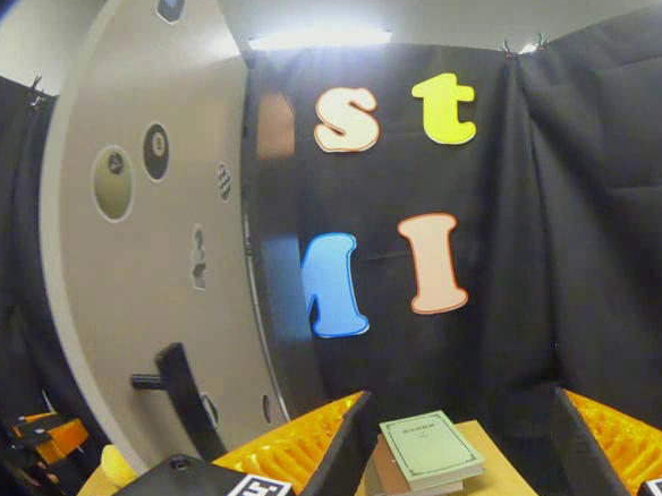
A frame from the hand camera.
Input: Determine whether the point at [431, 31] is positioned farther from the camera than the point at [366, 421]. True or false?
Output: True.
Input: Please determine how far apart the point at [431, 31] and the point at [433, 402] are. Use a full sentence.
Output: Measured in 3D, the distance from the point at [431, 31] to the point at [433, 402] is 140.8 centimetres.
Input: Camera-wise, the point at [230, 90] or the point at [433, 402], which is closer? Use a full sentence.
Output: Between the point at [230, 90] and the point at [433, 402], the lens is nearest to the point at [230, 90].
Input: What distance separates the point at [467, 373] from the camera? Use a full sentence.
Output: Seen from the camera, the point at [467, 373] lies at a depth of 96.9 centimetres.
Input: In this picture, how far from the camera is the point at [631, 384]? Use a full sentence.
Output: The distance between the lens and the point at [631, 384] is 55.7 centimetres.
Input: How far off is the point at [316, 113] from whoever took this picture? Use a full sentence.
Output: The z-distance from the camera to the point at [316, 113] is 95.9 centimetres.
